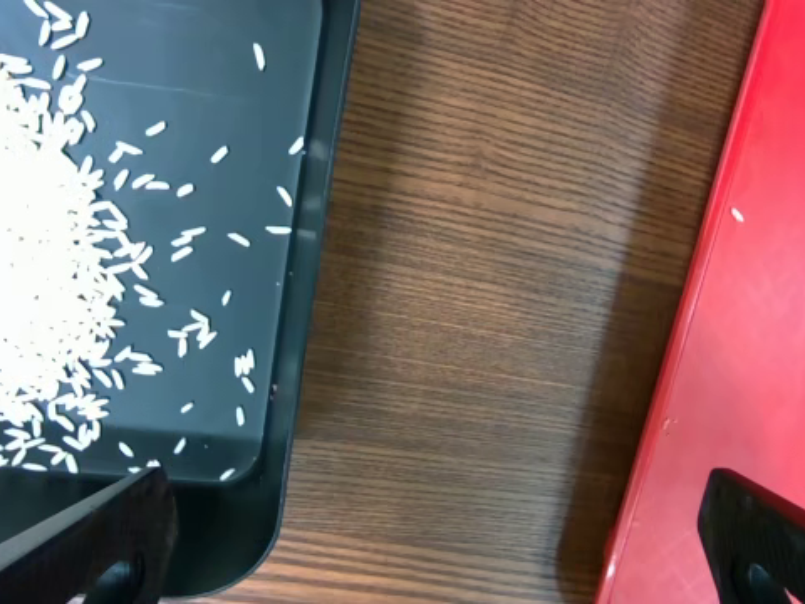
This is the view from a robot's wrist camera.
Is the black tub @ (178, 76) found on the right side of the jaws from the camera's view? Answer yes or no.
no
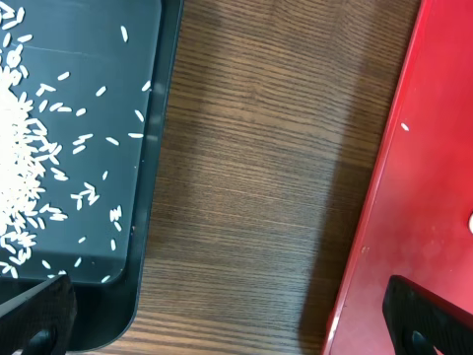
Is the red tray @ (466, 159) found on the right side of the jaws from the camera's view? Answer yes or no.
yes
